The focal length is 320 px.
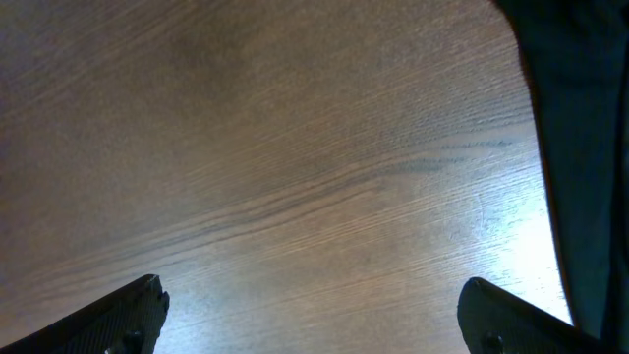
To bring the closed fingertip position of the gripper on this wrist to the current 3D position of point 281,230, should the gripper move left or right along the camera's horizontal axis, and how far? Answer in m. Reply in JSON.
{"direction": "left", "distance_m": 0.026}

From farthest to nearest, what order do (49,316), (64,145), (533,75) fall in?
(49,316), (64,145), (533,75)

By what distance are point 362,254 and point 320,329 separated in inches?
3.47

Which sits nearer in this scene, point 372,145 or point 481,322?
point 481,322

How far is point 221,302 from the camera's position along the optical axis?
0.305m

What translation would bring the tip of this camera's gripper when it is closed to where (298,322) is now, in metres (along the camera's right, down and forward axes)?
(-0.012, 0.101, 0.201)

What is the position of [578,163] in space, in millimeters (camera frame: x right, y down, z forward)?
(182, -8, 215)

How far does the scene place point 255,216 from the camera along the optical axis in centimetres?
27.5

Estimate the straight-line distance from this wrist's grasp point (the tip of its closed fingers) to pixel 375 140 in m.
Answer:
0.166

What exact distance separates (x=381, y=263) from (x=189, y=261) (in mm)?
177

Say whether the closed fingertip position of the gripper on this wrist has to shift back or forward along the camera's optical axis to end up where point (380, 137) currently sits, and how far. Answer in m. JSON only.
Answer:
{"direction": "forward", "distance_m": 0.145}

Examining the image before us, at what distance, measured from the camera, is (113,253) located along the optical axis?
0.313m

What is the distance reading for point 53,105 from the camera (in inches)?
11.10

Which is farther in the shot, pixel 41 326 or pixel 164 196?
pixel 41 326

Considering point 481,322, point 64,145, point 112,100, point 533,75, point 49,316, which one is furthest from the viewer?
point 49,316

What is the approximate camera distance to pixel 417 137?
0.235 meters

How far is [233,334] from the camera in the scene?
31.3 cm

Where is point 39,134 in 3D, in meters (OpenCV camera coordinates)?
(-0.252, -0.038, 0.293)

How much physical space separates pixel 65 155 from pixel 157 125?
0.105m

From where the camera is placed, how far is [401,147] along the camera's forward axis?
9.41 inches

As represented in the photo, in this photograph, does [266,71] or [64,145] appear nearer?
[266,71]

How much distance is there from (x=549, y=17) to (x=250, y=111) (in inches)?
8.29

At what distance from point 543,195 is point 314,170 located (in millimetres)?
169

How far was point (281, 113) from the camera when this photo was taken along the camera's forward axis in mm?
248

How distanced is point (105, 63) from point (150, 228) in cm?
14.9

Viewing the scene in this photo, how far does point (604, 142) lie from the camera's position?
0.208 meters

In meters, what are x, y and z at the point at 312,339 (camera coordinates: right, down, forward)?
(0.000, 0.154, 0.298)
